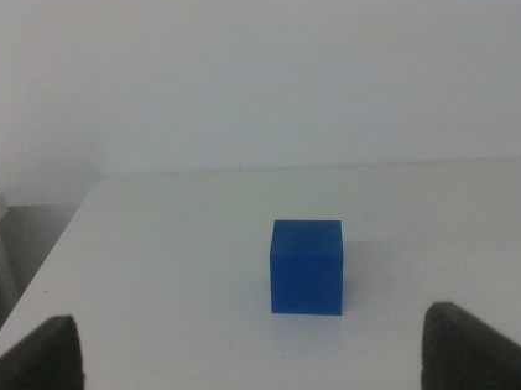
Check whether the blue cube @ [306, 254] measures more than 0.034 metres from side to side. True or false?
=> true
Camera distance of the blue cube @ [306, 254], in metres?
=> 0.386
